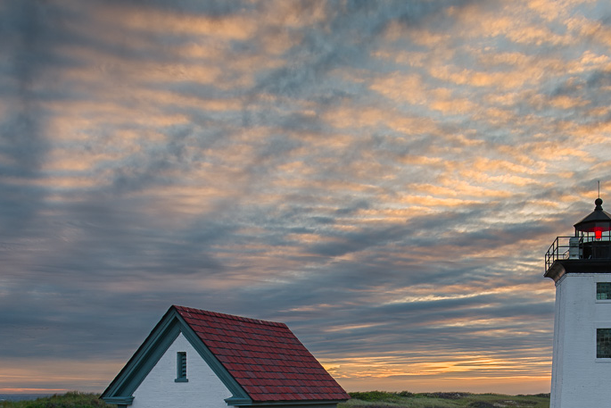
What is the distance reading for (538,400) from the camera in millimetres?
72237

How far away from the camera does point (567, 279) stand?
2854 centimetres

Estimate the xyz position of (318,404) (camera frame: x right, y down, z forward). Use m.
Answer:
(0.40, 5.51, 17.82)

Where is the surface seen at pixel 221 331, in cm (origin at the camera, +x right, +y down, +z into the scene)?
(-213, 336, 1730)

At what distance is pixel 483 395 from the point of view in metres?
76.2

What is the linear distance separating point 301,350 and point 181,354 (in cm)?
491

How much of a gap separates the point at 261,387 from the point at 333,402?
10.6 feet

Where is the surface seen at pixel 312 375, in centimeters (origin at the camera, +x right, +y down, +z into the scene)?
(24, 497, 1883)

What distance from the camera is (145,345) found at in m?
16.7

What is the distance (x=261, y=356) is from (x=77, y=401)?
32.1 meters

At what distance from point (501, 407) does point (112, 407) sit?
3268 cm

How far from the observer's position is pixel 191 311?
55.2ft

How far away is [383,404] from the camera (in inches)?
2091

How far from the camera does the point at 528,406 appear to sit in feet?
195

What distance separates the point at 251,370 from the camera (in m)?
16.4

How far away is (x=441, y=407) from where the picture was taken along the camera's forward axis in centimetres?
5024

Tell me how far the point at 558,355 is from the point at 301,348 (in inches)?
623

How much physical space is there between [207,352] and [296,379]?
3.05 meters
